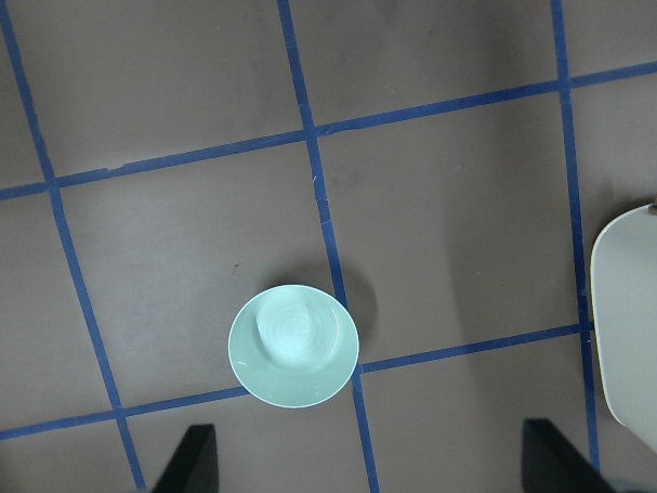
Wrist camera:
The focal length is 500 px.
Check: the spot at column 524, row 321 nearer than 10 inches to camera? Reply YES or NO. NO.
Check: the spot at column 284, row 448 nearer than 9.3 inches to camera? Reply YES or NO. NO.
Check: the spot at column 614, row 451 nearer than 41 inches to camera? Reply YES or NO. YES.
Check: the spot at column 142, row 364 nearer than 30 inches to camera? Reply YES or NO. YES.
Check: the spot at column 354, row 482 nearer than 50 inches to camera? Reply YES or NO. YES.
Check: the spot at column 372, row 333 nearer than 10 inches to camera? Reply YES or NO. NO.
